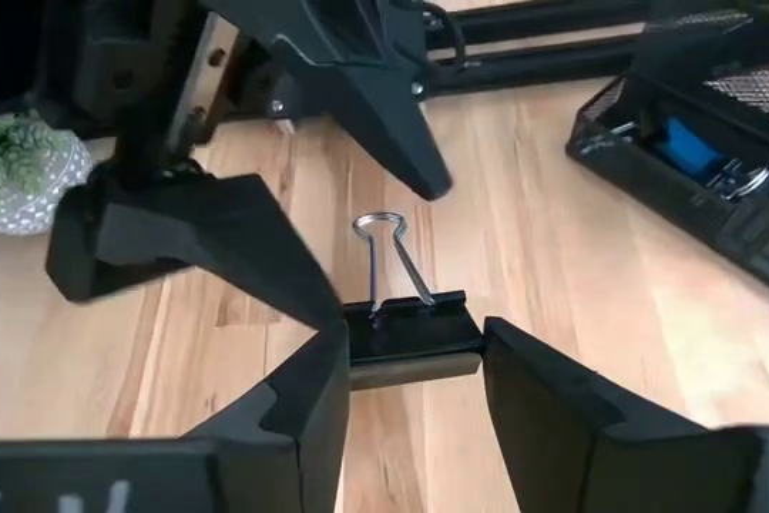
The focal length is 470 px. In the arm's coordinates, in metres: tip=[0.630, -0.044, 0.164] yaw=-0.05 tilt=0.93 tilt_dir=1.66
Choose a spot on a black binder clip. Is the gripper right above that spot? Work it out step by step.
Black binder clip: pixel (406, 337)
Spot straight below the gripper: (419, 336)
Error right in the image ~ -0.002 m
Error up in the image ~ 0.000 m
Image right, in the arm's axes = (cos(yaw), sin(yaw)) = (cos(-0.05), sin(-0.05)) = (0.999, -0.050)
Image up, in the arm's axes = (-sin(yaw), cos(yaw)) = (0.050, 0.999)
Move = error right * image right + error up * image up = -0.002 * (0.999, -0.050) + 0.000 * (0.050, 0.999) = (-0.002, 0.000) m
Goal = tip + move = (0.630, -0.044) + (-0.002, 0.000) = (0.628, -0.044) m
Distance to move = sqrt((-0.002)**2 + 0.000**2) = 0.002 m
Lined up (within 0.02 m)? 0.002 < 0.02, so yes
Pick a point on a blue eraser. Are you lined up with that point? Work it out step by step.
Blue eraser: pixel (692, 144)
Spot straight below the gripper: (419, 336)
Error right in the image ~ 0.153 m
Error up in the image ~ 0.151 m
Image right, in the arm's axes = (cos(yaw), sin(yaw)) = (cos(-0.05), sin(-0.05)) = (0.999, -0.050)
Image up, in the arm's axes = (-sin(yaw), cos(yaw)) = (0.050, 0.999)
Move = error right * image right + error up * image up = 0.153 * (0.999, -0.050) + 0.151 * (0.050, 0.999) = (0.160, 0.143) m
Goal = tip + move = (0.630, -0.044) + (0.160, 0.143) = (0.790, 0.099) m
Distance to move = sqrt(0.160**2 + 0.143**2) = 0.215 m
Lined up (within 0.02 m)? 0.215 >= 0.02, so no
